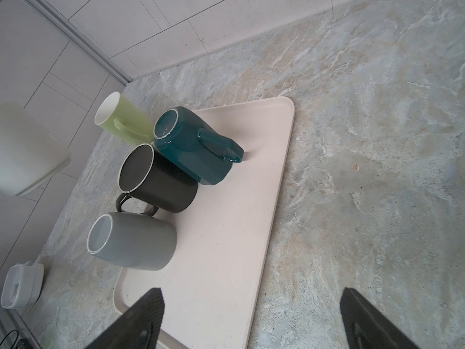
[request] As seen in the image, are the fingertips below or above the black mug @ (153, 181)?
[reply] below
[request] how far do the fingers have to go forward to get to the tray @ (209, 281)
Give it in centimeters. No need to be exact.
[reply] around 14 cm
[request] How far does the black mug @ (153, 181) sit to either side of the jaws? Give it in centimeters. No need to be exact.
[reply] left: 15 cm
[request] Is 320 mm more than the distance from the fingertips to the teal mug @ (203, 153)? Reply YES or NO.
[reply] YES
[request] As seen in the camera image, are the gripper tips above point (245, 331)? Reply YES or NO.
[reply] YES
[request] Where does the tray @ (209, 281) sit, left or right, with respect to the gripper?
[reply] left
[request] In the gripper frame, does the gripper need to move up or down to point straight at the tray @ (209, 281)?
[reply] down
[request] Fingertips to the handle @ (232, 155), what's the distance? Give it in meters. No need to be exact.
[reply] around 0.25 m
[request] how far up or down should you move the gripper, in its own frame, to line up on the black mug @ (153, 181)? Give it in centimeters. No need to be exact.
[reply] down: 4 cm
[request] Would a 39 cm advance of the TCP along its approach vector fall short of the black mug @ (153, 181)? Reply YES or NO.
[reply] NO
